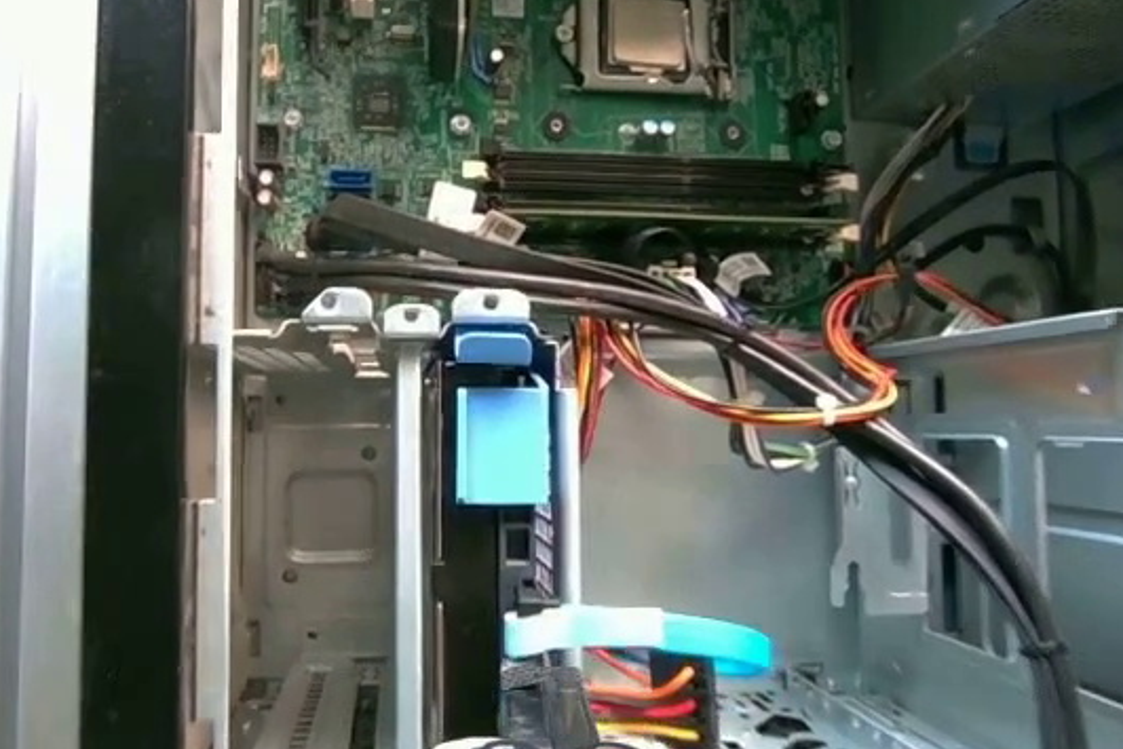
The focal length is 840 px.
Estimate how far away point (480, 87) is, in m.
0.335
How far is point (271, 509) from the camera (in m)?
0.329
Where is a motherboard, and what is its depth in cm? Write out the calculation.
Position in the image: (598, 41)
Edge pixels: (256, 78), (843, 78)
Size in the image = 843 - 256 = 587 px
True size ~ 24.4 cm
Distance = focal length * true size / size in the image = 840 * 24.4 / 587 = 34.9 cm
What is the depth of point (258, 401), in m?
0.332
